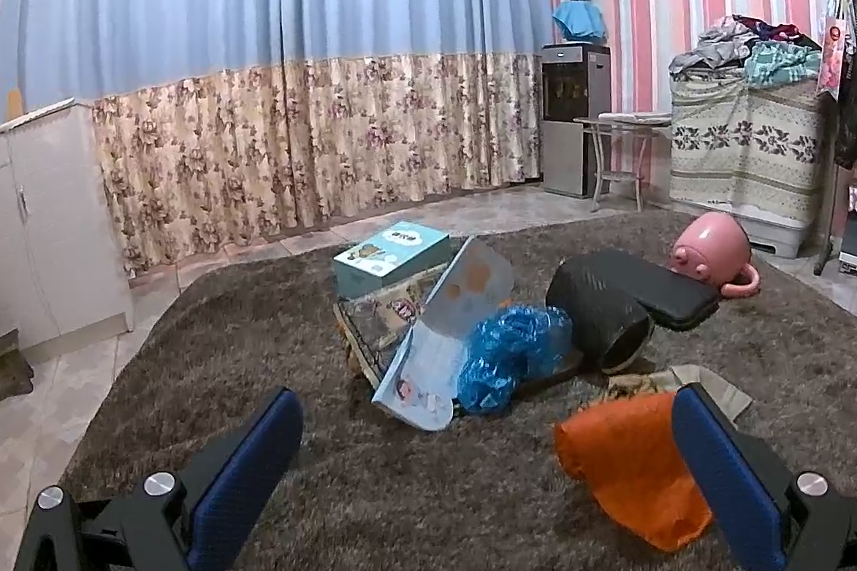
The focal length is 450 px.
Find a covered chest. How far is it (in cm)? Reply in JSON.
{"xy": [747, 149], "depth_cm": 178.8}
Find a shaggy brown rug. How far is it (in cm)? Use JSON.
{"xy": [411, 529], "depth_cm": 20.6}
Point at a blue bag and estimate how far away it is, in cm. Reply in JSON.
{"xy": [513, 347], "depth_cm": 31.0}
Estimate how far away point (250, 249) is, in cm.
213.6
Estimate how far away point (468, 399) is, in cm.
28.9
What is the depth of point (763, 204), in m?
1.805
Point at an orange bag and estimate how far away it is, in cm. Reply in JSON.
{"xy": [630, 475], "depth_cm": 20.6}
